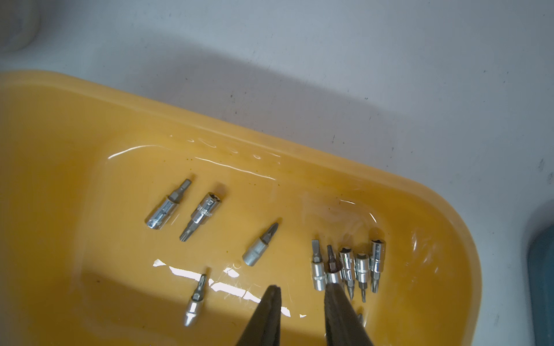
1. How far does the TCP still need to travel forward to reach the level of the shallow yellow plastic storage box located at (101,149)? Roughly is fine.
about 0.06 metres
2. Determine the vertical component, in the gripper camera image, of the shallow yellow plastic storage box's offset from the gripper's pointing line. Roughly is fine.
0.04 metres up
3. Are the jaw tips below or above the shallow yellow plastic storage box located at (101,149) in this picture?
below
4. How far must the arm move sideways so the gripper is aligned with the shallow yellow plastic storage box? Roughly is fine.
0.13 metres to the left
